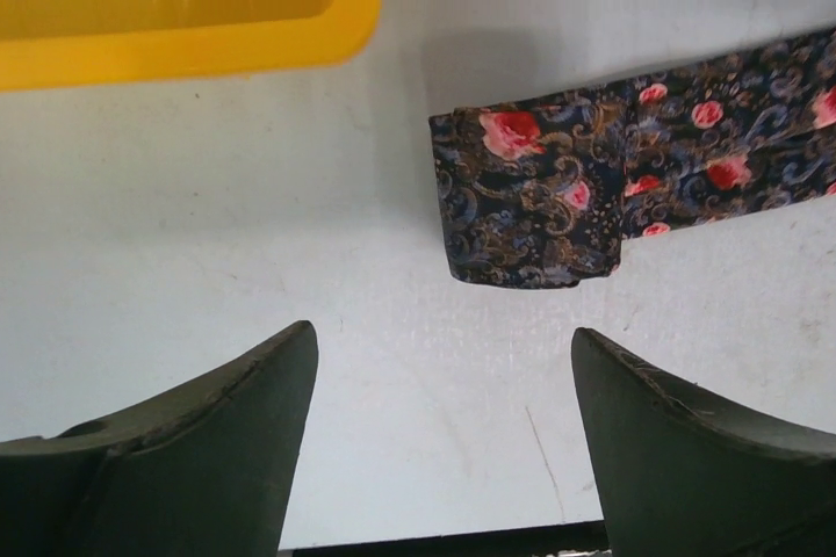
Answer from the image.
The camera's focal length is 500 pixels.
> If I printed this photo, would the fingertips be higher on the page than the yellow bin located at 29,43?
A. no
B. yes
A
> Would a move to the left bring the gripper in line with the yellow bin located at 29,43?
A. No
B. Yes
B
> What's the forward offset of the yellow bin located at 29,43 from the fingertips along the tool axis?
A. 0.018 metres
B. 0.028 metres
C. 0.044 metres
C
